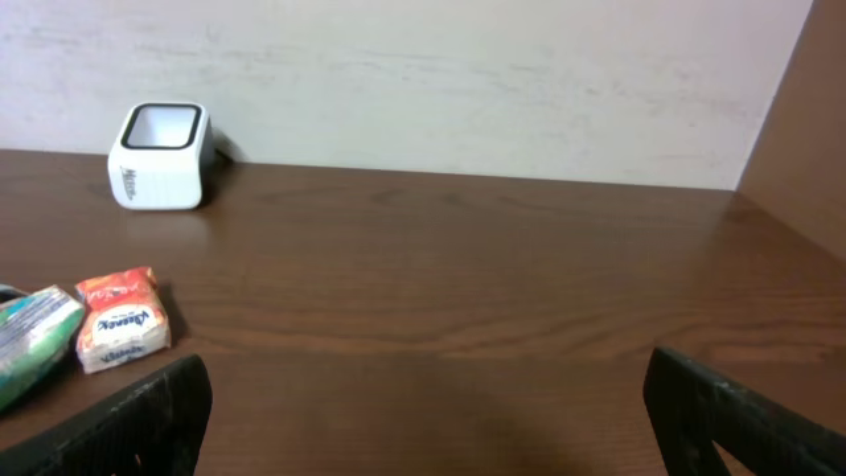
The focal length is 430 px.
**If this image is rotated 90 degrees clockwise, would the green packet at [42, 316] end up above or below the gripper?**
above

**Cutting the print down the middle and keeping only the left piece, would you still have most of the snack bag at [124, 332]?**
yes

